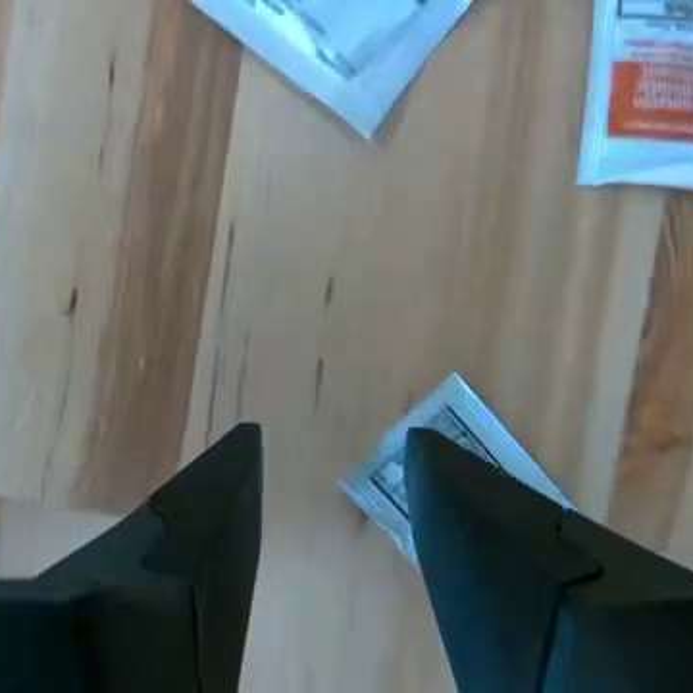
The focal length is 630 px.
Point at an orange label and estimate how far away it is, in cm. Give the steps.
Position in the image: (663, 95)
Edge pixels: (662, 140), (669, 63)
Size in the image = √((669 − 662)² + (140 − 63)²) = 77 px
True size ≈ 1.6 cm
Distance from the camera = focal length × true size / size in the image = 630 × 1.6 / 77 = 13.1 cm
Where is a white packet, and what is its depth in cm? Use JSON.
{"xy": [672, 45], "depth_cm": 12.5}
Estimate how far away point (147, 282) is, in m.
0.125
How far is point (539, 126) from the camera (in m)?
0.129
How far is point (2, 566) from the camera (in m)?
0.125
